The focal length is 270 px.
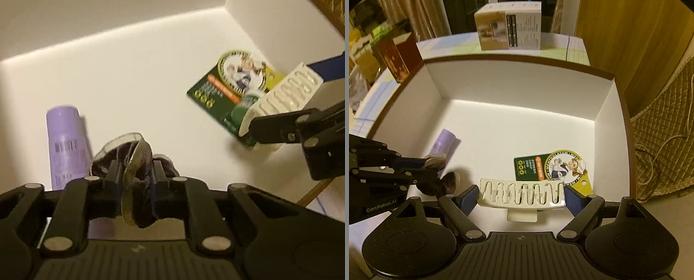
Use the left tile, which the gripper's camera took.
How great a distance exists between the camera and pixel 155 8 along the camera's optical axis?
0.949ft

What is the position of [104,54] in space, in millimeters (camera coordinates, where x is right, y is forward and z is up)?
(-71, 271, 91)

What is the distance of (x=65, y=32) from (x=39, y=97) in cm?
7.6

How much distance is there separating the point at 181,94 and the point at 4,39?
189 mm

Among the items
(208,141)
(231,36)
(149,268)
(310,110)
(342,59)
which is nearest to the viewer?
(149,268)

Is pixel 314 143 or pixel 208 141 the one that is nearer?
pixel 314 143

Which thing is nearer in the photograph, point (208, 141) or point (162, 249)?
point (162, 249)

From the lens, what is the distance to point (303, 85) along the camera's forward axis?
198 millimetres

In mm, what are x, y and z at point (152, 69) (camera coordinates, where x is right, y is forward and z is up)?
(-21, 278, 74)

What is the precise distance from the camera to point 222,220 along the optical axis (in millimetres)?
77

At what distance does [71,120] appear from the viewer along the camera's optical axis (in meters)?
0.208

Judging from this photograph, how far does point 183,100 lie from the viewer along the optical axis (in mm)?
273

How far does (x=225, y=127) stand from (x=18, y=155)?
200 millimetres

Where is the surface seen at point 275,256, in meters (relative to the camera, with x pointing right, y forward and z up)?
(0.026, 0.058, -0.029)

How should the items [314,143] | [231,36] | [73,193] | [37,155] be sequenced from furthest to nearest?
[231,36] → [37,155] → [314,143] → [73,193]

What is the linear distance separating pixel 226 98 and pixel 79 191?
222mm

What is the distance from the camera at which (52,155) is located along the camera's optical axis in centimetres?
20.0

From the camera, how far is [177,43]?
30.1 cm

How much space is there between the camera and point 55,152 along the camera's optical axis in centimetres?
19.9

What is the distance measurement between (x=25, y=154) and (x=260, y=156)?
22.6 cm

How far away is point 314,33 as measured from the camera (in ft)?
0.811

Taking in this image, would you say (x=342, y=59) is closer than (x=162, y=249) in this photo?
No

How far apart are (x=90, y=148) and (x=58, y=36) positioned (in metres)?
0.127
